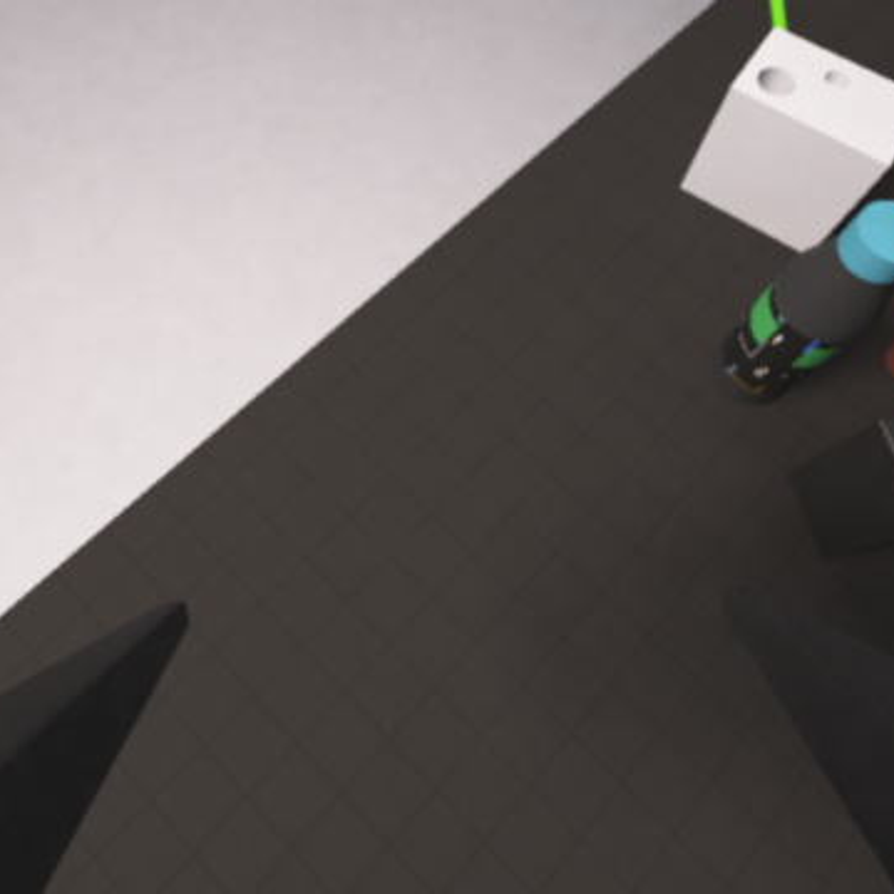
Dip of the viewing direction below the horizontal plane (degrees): 71°
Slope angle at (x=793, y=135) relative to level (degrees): 89°
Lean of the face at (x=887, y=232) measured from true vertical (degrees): 90°
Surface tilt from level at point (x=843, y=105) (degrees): 0°
